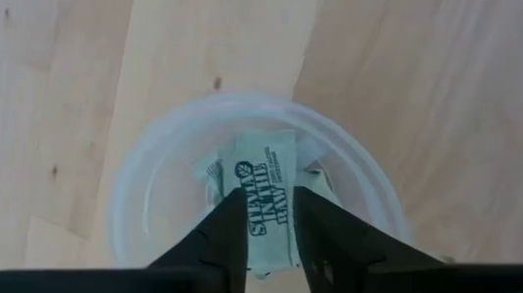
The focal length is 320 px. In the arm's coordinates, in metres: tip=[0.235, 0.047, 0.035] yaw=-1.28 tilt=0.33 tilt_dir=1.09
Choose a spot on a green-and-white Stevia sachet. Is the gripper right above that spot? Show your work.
Green-and-white Stevia sachet: at (267, 171)
Going straight down, the gripper lands at: (276, 179)
Error right in the image ≈ -0.004 m
Error up in the image ≈ 0.003 m
Image right, in the arm's axes = (cos(yaw), sin(yaw)) = (cos(-1.28), sin(-1.28)) = (0.287, -0.958)
Image up, in the arm's axes = (-sin(yaw), cos(yaw)) = (0.958, 0.287)
Move = error right × image right + error up × image up = -0.004 × (0.287, -0.958) + 0.003 × (0.958, 0.287) = (0.002, 0.005) m
Goal = tip + move = (0.235, 0.047) + (0.002, 0.005) = (0.237, 0.052) m
Length of the move = √(0.002² + 0.005²) = 0.005 m
Lined up (within 0.02 m)? 0.005 < 0.02, so yes
